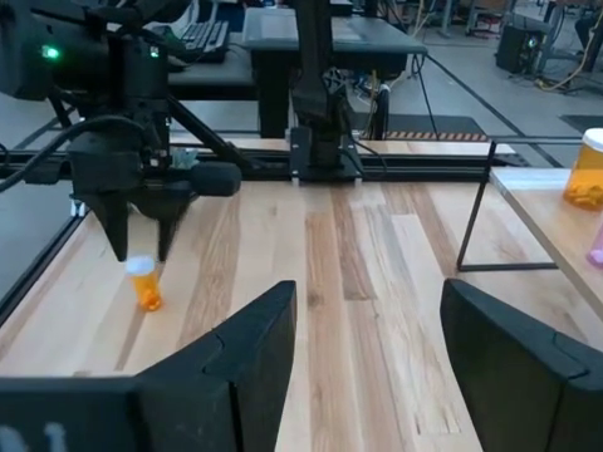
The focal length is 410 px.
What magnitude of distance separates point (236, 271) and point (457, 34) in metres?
6.232

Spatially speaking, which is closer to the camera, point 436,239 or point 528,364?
point 528,364

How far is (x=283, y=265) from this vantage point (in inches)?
20.75

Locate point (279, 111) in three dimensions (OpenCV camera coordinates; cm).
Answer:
(-5.3, -29.2, 104.7)

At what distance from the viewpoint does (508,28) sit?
4.379 m

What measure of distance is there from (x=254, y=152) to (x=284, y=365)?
28.10 inches

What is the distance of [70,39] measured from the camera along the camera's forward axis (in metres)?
0.306

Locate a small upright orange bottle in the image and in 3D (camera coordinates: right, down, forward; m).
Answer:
(146, 286), at (-0.164, 0.065, 0.447)

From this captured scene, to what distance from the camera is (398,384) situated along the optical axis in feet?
1.250

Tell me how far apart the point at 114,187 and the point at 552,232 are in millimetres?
366

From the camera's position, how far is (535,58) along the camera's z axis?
427.5 cm

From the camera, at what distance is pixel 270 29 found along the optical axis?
3.405 ft

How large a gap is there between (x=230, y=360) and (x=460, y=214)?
62.2 cm

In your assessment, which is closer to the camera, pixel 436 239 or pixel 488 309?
pixel 488 309

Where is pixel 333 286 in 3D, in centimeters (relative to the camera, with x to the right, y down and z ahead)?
(4.0, 7.4, 49.3)

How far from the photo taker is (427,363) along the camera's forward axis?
0.400 metres

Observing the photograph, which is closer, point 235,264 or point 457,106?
point 235,264

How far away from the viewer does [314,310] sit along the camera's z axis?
46.2cm
